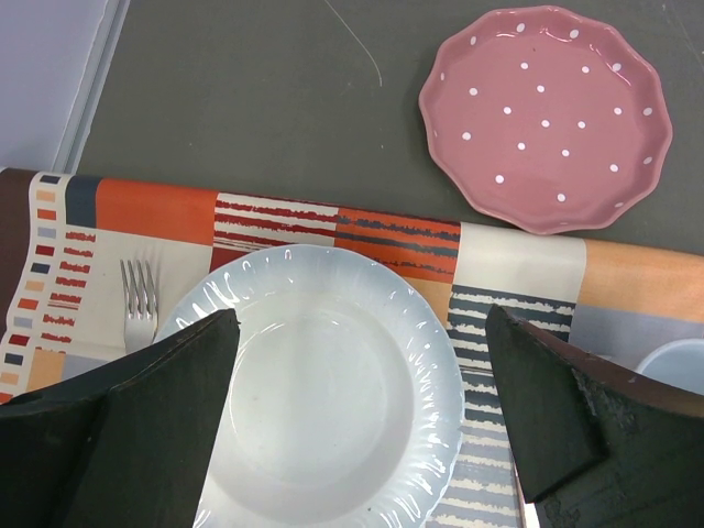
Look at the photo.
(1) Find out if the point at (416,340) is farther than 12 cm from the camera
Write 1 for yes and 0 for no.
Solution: 1
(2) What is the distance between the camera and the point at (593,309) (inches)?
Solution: approx. 12.4 in
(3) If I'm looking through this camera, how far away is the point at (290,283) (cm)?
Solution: approx. 29.5 cm
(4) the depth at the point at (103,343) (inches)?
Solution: approx. 12.5 in
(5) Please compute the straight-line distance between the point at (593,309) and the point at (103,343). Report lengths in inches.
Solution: approx. 14.4 in
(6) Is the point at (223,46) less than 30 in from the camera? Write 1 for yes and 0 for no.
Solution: 1
